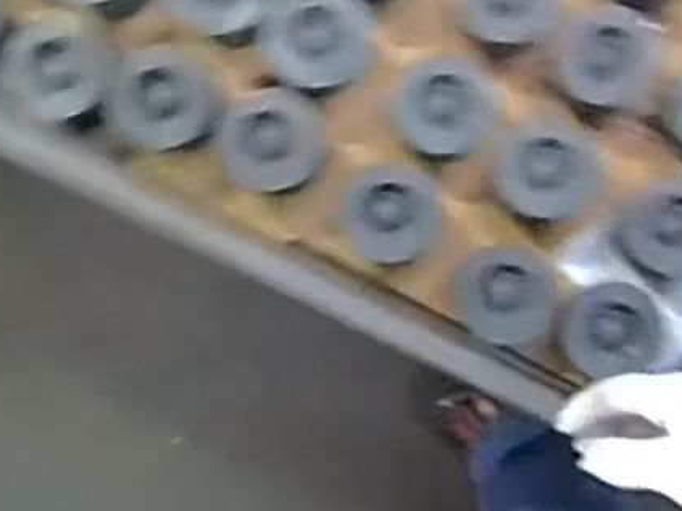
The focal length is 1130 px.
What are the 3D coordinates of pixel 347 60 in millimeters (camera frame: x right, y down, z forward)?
(6, -179, 1042)

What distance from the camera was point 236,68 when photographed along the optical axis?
1091 millimetres

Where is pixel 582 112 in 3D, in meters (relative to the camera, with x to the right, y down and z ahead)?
(0.227, -0.135, 1.058)

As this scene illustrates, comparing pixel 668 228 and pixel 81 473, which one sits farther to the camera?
pixel 81 473

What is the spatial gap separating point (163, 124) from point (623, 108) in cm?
42.6

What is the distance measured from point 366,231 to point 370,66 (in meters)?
0.16

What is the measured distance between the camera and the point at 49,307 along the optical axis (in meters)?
1.41

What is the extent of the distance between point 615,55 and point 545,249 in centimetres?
19.2

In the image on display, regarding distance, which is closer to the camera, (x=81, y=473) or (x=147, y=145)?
(x=147, y=145)

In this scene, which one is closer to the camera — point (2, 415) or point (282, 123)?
point (282, 123)

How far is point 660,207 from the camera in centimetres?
100.9

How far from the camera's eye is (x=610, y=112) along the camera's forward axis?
1060 mm

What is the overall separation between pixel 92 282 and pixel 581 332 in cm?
64.6

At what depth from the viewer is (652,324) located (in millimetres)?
986

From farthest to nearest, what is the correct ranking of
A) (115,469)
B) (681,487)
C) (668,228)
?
(115,469) > (668,228) > (681,487)

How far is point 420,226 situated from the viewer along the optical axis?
3.321 feet

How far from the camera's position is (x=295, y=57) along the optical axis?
1036 mm

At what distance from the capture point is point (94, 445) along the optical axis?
1407mm

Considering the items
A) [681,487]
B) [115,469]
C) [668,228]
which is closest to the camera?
[681,487]

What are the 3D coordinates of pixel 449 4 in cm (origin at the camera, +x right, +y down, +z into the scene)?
(10.0, -23.2, 104.6)

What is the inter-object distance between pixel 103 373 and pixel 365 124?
1.775ft

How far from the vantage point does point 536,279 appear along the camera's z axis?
993 millimetres

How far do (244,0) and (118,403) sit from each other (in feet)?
1.96
